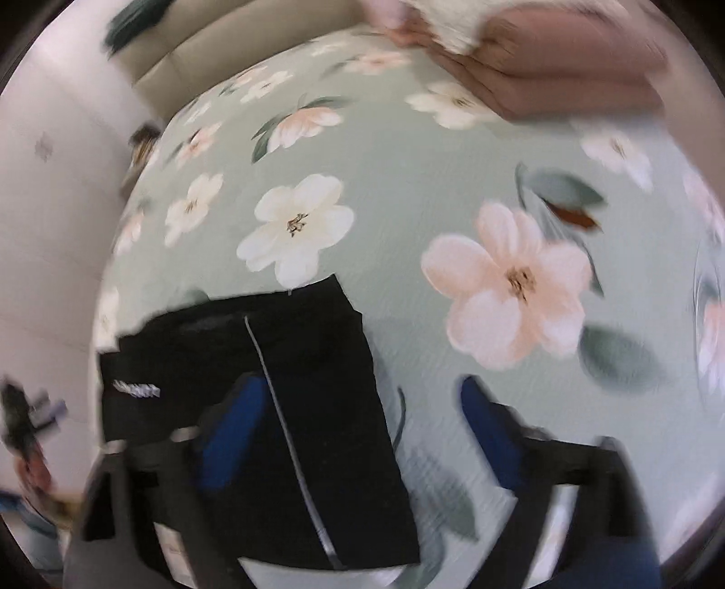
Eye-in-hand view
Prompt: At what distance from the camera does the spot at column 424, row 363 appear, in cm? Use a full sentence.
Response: From the lens, the spot at column 424, row 363 is about 26.9 cm away.

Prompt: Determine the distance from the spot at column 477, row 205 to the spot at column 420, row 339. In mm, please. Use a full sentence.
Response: The direct distance between the spot at column 477, row 205 and the spot at column 420, row 339 works out to 186 mm.

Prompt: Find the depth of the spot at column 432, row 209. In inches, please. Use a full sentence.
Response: From where the picture was taken, the spot at column 432, row 209 is about 13.0 in away.

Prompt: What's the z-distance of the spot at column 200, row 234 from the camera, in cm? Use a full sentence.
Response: The depth of the spot at column 200, row 234 is 44.7 cm.

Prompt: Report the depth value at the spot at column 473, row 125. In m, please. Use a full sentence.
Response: The camera sees the spot at column 473, row 125 at a depth of 0.370 m.

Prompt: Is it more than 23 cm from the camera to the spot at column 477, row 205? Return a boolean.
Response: True

